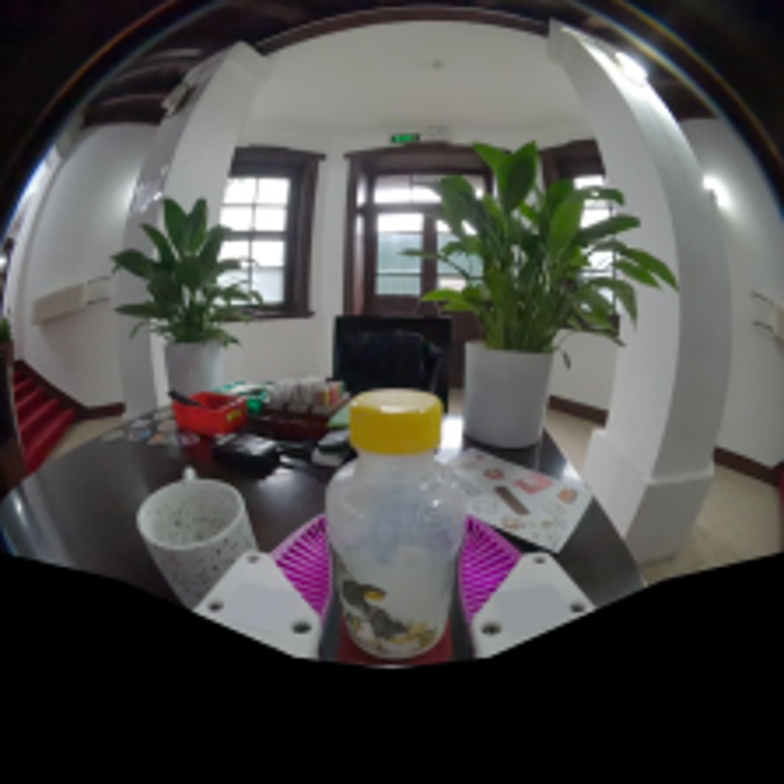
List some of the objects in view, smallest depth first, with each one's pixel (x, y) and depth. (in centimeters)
white speckled mug: [194, 530]; 20.5 cm
paper sheet: [544, 512]; 29.1 cm
black electronic device: [257, 453]; 38.9 cm
black electronic device: [337, 439]; 41.6 cm
green potted plant: [533, 253]; 44.5 cm
red plastic basket: [218, 414]; 46.4 cm
brown storage tray: [278, 425]; 48.3 cm
green potted plant: [190, 299]; 55.8 cm
black computer monitor: [435, 327]; 104.5 cm

